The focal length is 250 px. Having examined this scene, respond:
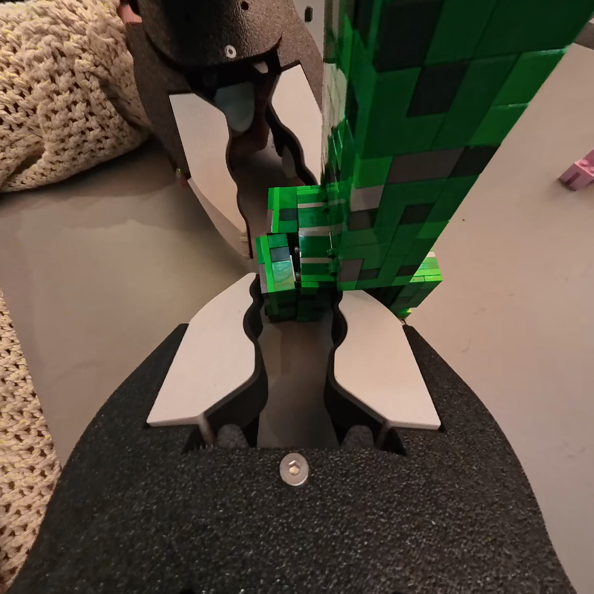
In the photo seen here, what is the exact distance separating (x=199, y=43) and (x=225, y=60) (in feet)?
0.045

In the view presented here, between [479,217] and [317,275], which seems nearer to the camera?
[317,275]

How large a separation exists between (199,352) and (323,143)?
0.338 ft

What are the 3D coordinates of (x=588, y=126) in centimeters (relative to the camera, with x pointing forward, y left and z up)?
(21.2, -24.8, 14.5)

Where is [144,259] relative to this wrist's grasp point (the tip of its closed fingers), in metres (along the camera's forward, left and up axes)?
(0.045, 0.116, 0.019)

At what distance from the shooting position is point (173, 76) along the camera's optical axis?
0.422 ft

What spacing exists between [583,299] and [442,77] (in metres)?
0.192

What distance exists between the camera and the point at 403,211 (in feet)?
0.230

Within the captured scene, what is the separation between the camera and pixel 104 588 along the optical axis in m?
0.036

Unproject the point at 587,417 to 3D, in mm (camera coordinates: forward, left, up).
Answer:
(130, -151, -63)

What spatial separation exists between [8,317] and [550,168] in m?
0.422

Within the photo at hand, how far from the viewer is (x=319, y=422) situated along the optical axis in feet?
0.450

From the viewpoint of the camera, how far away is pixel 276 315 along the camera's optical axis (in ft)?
0.481

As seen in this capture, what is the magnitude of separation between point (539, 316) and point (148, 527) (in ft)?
0.677

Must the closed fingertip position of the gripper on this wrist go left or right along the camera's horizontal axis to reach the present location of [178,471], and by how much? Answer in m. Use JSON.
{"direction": "left", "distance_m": 0.024}

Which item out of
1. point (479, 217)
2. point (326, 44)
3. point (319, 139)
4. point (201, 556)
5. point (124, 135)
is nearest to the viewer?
point (201, 556)

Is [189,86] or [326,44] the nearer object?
[326,44]

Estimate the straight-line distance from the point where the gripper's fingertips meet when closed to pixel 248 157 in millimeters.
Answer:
149

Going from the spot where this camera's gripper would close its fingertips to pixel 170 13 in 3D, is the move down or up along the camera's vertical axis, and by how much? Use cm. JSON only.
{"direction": "up", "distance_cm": 12.8}

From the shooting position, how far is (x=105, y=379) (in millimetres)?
154

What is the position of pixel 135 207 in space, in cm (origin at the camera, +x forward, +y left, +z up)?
(21.0, 13.6, 7.6)

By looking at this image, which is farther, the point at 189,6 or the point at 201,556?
the point at 189,6

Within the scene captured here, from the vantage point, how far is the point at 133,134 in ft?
0.716

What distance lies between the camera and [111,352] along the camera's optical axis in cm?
16.1

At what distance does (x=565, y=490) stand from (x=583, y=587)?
3.4 cm

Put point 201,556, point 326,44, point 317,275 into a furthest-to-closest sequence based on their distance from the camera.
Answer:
1. point 317,275
2. point 326,44
3. point 201,556

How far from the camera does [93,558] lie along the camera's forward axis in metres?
0.039
